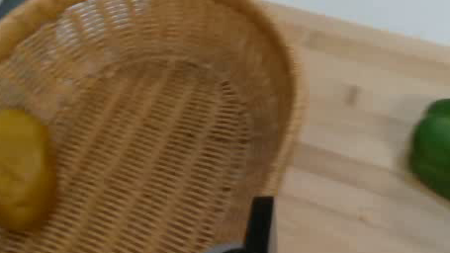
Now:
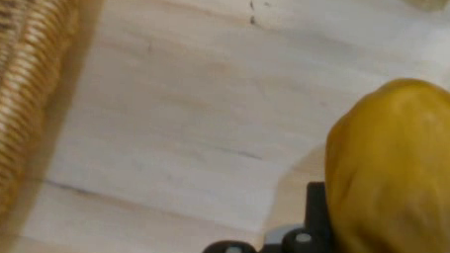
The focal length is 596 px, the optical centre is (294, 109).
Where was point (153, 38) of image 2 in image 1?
[300, 224]
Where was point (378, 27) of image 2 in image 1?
[440, 230]
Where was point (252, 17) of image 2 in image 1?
[361, 216]
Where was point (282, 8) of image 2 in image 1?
[380, 212]
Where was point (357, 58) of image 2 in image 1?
[426, 249]
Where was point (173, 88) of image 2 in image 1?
out of view
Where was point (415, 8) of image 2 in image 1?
out of view
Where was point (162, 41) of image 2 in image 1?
[305, 226]
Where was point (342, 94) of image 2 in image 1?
out of view
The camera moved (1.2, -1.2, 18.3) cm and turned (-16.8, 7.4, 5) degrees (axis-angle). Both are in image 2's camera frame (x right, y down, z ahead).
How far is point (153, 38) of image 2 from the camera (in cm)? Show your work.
Same point in image 1: (300, 224)
Lens distortion: small
With the camera's turn undone = (300, 224) rotated by (16.8, -7.4, -5) degrees = (225, 50)
Parallax in x = 225 - 153 = 72 px
Pixels from centre = 225 - 294 = -69 px
Depth = (focal length × move right - pixels from centre × move ahead) / parallax = (596 × 1.2 - (-69) × 18.3) / 72 = (715.2 - (-1262.7)) / 72 = 1977.9 / 72 = 27.5 cm
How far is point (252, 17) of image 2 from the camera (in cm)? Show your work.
Same point in image 1: (361, 216)
Lens distortion: small
With the camera's turn undone = (361, 216) rotated by (16.8, -7.4, -5) degrees = (284, 37)
Parallax in x = 284 - 252 = 32 px
Pixels from centre = 284 - 294 = -10 px
Depth = (focal length × move right - pixels from centre × move ahead) / parallax = (596 × 1.2 - (-10) × 18.3) / 32 = (715.2 - (-183)) / 32 = 898.2 / 32 = 28.1 cm
